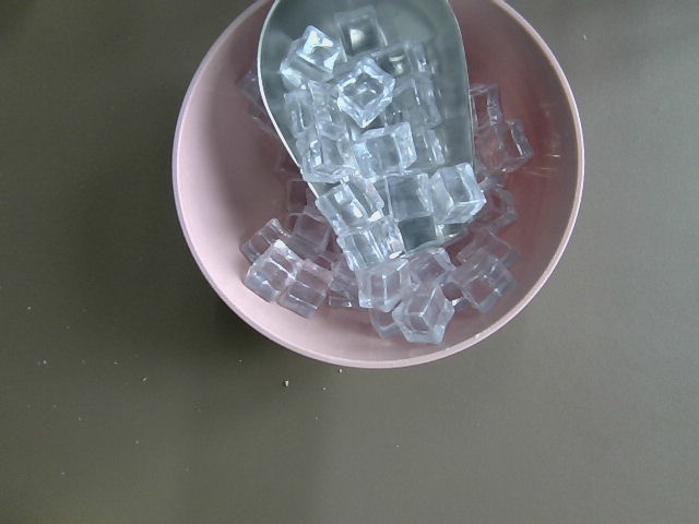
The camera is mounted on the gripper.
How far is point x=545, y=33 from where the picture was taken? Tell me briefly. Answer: 34 centimeters or so.
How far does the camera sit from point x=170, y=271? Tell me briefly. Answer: Somewhere near 35 centimeters.
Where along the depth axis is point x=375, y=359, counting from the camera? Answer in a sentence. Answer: I'd estimate 24 centimeters.
